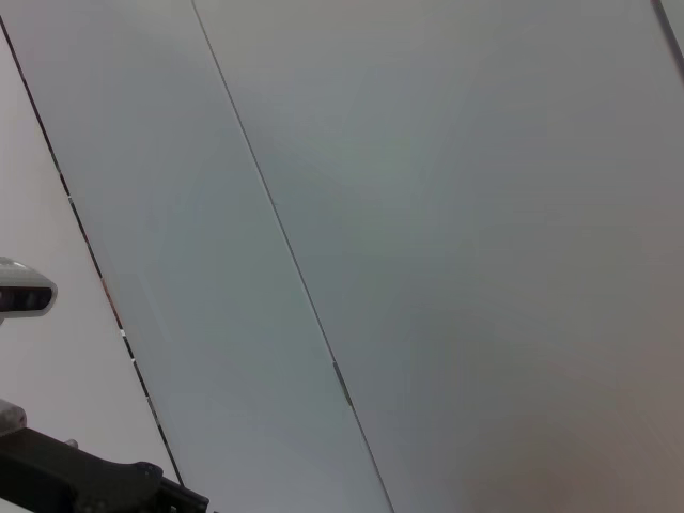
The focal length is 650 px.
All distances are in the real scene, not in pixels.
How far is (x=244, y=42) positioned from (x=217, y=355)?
0.374 metres

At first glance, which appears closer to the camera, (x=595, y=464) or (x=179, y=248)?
(x=595, y=464)

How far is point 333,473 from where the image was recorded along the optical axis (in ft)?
2.325

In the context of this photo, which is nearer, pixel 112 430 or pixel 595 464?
pixel 595 464

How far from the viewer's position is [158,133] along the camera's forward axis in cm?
76.0

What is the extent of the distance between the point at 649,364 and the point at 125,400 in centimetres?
71.2

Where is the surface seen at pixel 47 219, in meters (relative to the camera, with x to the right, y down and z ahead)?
(-0.420, -0.054, 0.911)

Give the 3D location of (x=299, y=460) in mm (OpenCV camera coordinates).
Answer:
(-56, 231, 742)

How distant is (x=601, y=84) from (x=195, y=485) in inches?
29.69

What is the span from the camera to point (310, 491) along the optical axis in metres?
0.744

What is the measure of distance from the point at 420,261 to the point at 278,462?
352 mm

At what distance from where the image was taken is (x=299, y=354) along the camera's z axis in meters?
0.696

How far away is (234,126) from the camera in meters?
0.671

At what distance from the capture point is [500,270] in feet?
1.674

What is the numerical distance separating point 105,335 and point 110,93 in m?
0.338

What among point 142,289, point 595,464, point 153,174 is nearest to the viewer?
point 595,464

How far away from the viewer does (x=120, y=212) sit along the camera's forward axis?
86.1 cm

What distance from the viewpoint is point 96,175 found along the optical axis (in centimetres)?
87.6

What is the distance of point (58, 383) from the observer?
0.868 meters

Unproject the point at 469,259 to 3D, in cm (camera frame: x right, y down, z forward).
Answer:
(9.8, 0.1, 52.6)

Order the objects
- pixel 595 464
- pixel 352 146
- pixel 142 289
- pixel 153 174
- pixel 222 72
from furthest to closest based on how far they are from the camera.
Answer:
1. pixel 142 289
2. pixel 153 174
3. pixel 222 72
4. pixel 352 146
5. pixel 595 464

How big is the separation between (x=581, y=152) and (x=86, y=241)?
2.396ft

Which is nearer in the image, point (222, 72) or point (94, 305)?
point (222, 72)
